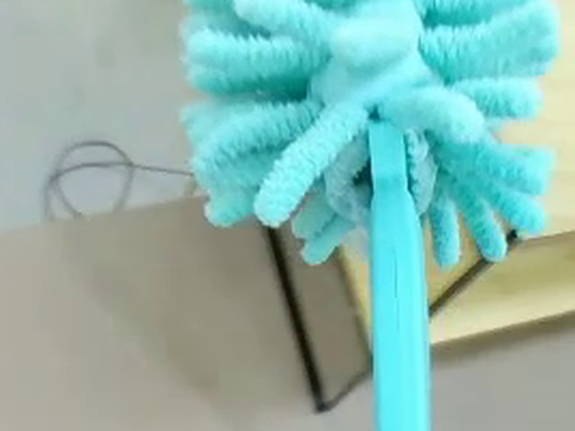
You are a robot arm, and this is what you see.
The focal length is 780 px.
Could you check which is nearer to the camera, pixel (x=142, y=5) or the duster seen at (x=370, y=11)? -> The duster seen at (x=370, y=11).
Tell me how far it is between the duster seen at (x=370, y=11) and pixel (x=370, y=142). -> Approximately 2.4 cm.
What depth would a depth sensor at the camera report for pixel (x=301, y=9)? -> Approximately 13.5 cm.
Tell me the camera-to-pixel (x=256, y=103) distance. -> Approximately 14.8 cm.
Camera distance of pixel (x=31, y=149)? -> Approximately 69.8 cm.
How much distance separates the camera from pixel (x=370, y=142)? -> Approximately 13.8 cm.
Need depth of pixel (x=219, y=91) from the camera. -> Approximately 15.0 cm.
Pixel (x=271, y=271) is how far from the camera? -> Approximately 69.2 cm.
